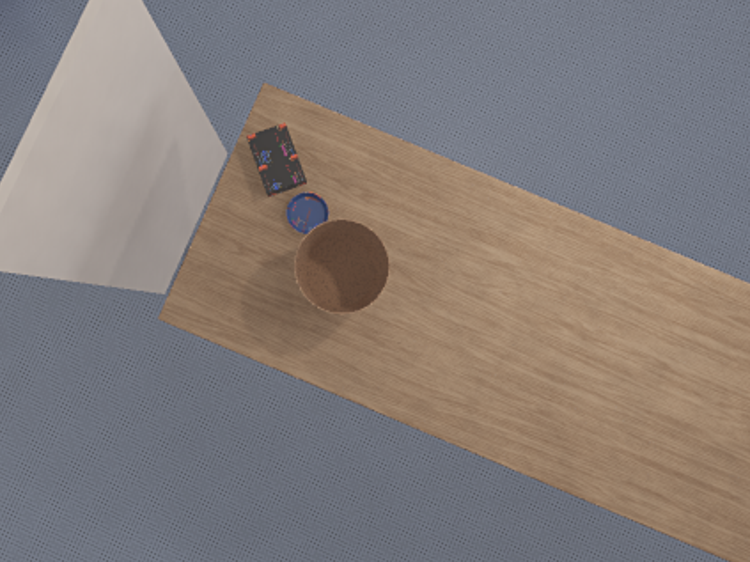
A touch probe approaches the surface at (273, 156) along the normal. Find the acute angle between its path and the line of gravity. 0°.
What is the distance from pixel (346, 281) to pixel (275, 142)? 29.5 centimeters.
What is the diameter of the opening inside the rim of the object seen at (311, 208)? 7.8 centimeters.
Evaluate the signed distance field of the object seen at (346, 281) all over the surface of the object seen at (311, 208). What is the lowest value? 1.6 centimeters.
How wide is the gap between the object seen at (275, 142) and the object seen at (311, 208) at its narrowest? 1.6 centimeters.
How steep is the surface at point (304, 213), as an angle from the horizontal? 0°.
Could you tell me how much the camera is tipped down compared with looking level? 83°.
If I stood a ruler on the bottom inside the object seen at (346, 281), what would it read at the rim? 12.2 centimeters.
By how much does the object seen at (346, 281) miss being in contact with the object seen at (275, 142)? 10.6 centimeters.
